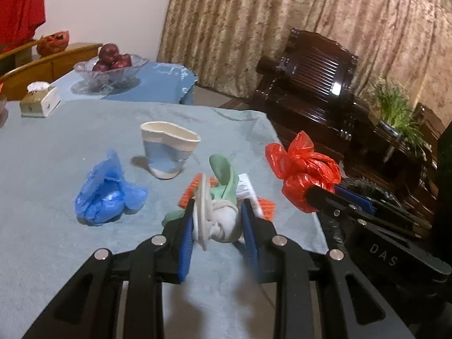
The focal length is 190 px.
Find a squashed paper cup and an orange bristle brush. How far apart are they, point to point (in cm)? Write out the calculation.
Squashed paper cup: at (168, 148), depth ≈ 26.5 cm
Orange bristle brush: at (188, 190), depth ≈ 26.5 cm
Difference across the image ≈ 6.6 cm
Depth difference = 26.5 - 26.5 = 0.0 cm
Distance = √(difference across the image² + depth difference²) = √(6.6² + 0.0²) = 6.6 cm
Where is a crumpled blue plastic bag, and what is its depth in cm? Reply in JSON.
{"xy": [107, 195], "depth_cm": 19.9}
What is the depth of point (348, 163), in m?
1.391
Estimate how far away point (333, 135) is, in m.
1.123
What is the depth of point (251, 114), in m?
0.479
